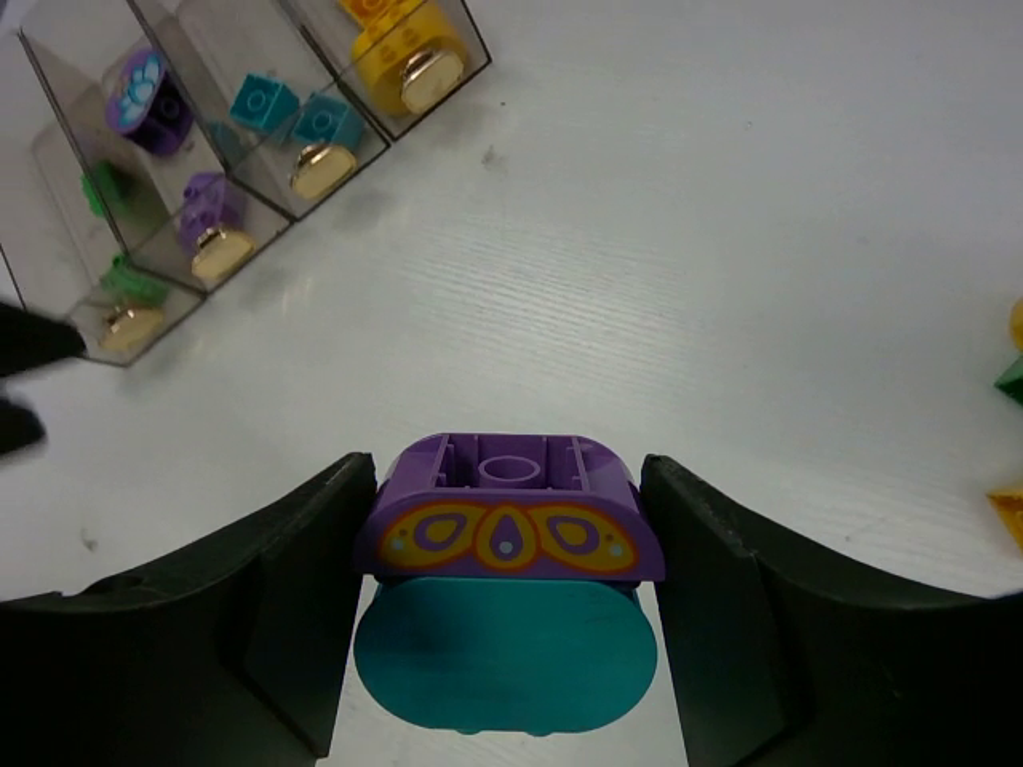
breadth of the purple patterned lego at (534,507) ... 4.9 centimetres
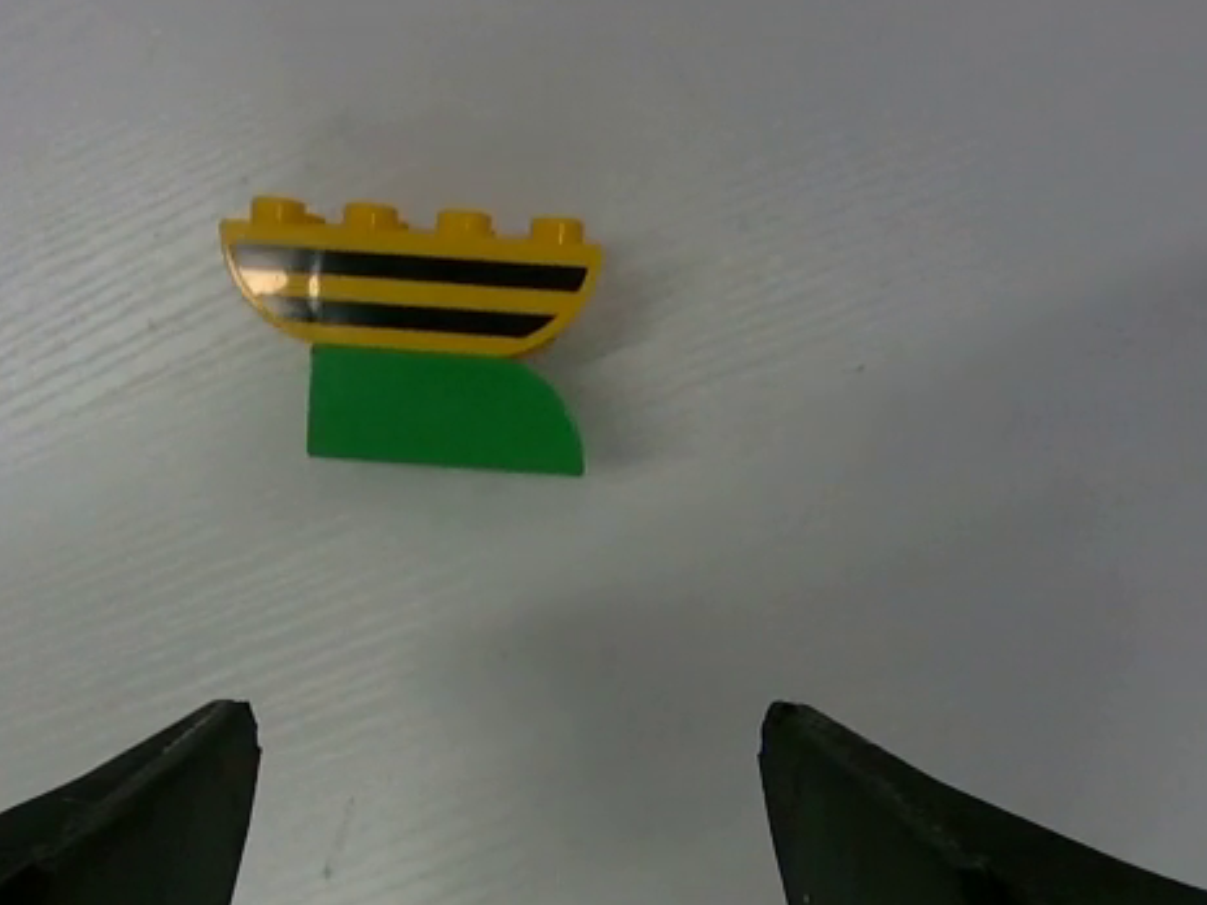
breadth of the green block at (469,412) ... 1.9 centimetres
